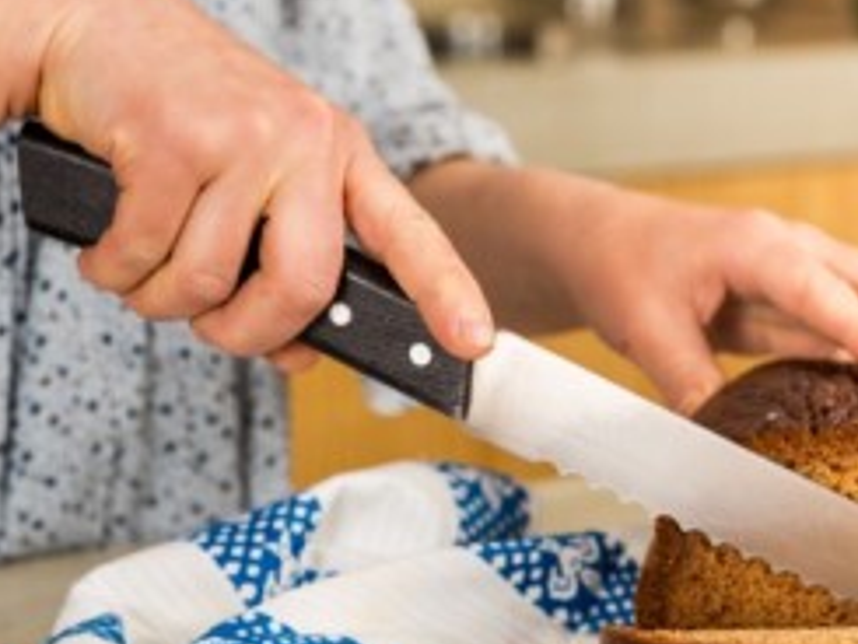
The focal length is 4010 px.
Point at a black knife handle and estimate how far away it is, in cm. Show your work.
Pixel: (337, 330)
Endpoints: (19, 155), (467, 379)
Span in pixels = √((467 - 19)² + (379 - 155)²) = 501 px
Actual span ≈ 12.9 cm
Distance from the camera = focal length · actual span / span in pixels = 4010 · 12.9 / 501 = 103.3 cm
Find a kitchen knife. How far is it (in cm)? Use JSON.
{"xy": [597, 428], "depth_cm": 104.9}
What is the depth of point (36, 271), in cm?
125.4
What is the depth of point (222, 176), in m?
1.004
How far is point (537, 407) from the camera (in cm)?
104.5
